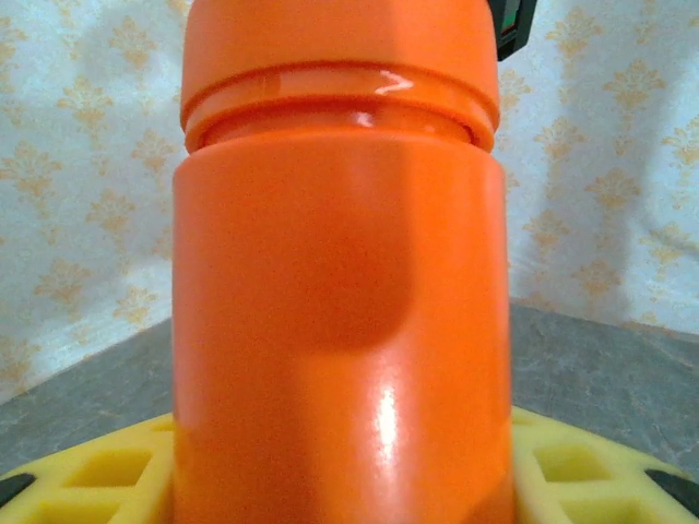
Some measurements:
Q: How far does the bottle @ (339, 273) lie from the point of view of this shot?
A: 49 mm.
Q: How far does the spot at (206, 135) lie from the point of view of this shot?
A: 60 mm.
Q: How far does the spot at (26, 368) lie from the point of view of this shot?
A: 460 mm.
Q: How far does the spot at (110, 260) lie from the point of view of this shot?
A: 522 mm.
